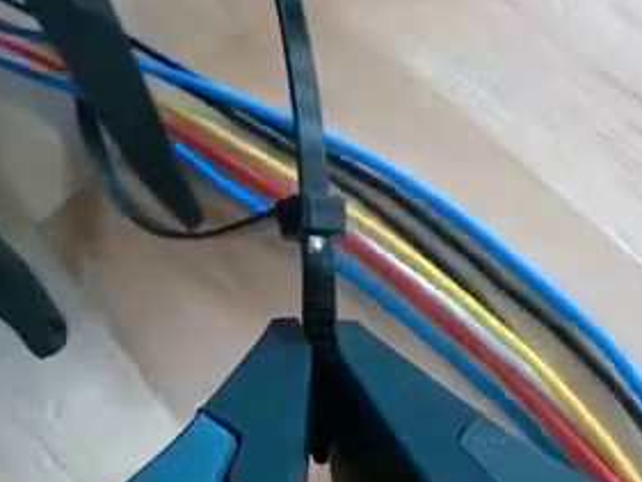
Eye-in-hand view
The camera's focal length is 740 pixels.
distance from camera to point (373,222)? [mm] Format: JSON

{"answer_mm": 151}

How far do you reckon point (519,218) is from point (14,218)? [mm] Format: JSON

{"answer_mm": 107}

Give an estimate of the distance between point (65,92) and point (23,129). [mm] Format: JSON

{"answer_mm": 13}

